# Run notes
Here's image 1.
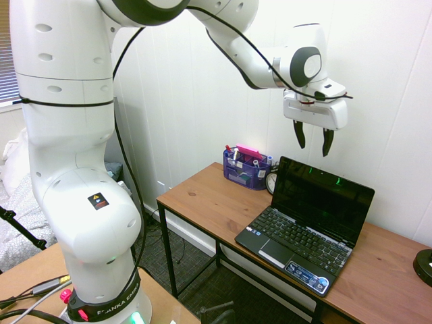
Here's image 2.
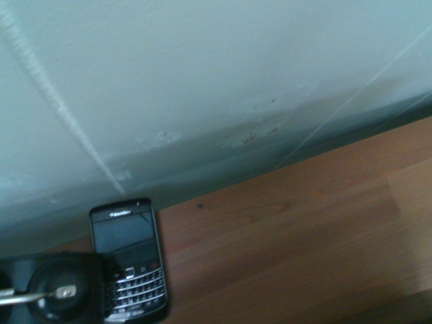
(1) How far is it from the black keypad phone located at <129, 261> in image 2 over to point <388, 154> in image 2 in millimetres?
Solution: 286 mm
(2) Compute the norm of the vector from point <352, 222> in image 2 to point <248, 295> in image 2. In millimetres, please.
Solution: 127 mm
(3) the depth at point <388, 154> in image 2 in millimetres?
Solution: 437 mm
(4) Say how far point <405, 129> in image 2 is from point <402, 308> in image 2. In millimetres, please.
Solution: 185 mm
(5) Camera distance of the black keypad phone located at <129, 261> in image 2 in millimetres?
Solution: 374 mm
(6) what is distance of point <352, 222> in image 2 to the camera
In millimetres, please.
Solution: 414 mm
